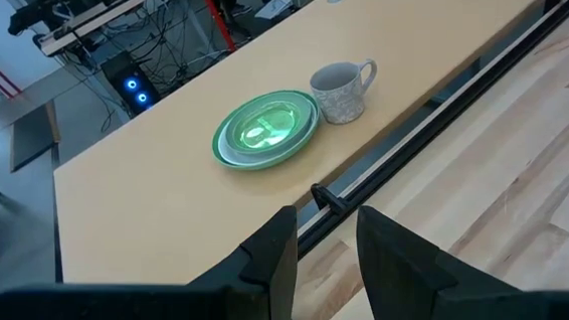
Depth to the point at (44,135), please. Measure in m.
approx. 3.362 m

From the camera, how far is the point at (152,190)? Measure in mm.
approx. 755 mm

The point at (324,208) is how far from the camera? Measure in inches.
approx. 20.5 in

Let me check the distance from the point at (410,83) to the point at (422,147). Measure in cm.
approx. 19.9 cm

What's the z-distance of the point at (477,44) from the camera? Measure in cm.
approx. 70.0 cm

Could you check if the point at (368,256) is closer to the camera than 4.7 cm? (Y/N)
N

